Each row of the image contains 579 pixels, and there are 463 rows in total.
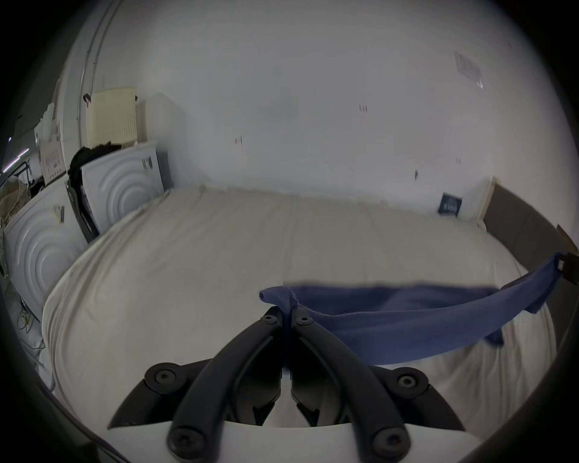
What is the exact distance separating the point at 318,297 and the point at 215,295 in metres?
0.204

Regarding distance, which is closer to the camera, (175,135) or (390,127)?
(390,127)

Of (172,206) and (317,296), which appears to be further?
(172,206)

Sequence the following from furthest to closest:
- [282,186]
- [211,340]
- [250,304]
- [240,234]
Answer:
[282,186] > [240,234] > [250,304] > [211,340]

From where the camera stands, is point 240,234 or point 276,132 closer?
point 240,234

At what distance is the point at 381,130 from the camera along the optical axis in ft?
2.165

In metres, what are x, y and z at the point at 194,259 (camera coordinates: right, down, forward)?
(-0.246, 0.070, 0.396)

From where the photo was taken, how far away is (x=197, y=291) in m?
0.315

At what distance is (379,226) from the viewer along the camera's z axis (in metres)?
0.571

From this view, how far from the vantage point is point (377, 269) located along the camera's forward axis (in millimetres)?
385

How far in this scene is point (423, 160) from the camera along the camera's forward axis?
668mm

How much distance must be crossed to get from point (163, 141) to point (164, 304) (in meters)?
1.255

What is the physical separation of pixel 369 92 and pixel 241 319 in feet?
3.232

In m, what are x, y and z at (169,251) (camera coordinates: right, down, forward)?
(-0.346, 0.056, 0.413)

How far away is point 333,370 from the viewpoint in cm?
4.9

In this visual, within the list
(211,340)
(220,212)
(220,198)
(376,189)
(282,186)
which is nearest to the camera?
(211,340)

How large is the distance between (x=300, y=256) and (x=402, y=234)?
391 mm

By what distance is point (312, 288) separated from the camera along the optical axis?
33.1 cm

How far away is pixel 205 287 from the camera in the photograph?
0.327 meters

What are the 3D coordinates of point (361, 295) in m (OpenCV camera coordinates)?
(0.142, 0.125, 0.308)

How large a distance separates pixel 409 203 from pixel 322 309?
861 mm

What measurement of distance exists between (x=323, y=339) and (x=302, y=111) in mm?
901

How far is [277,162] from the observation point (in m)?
0.870
